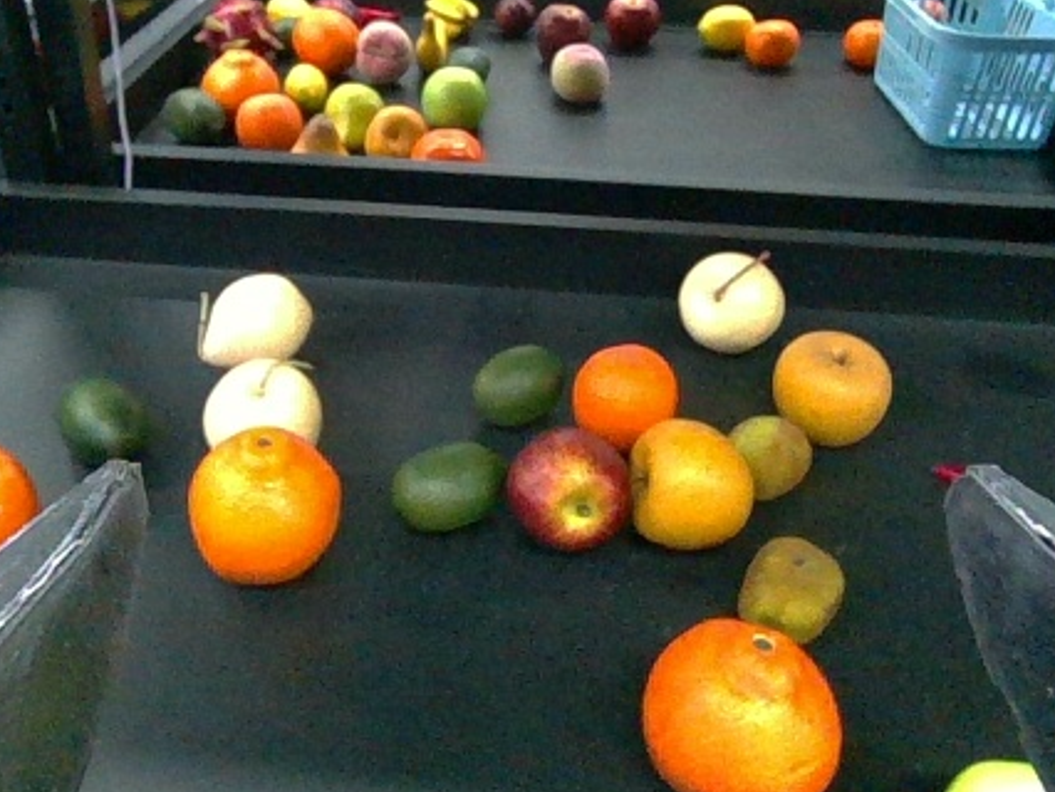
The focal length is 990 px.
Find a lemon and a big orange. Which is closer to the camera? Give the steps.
Lemon: pixel (729, 28), depth ≈ 152.3 cm
Big orange: pixel (744, 721), depth ≈ 47.8 cm
Compare the depths: 47.8 < 152.3
Closer: big orange
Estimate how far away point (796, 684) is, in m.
0.488
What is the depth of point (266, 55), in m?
1.467
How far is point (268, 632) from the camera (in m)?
0.611
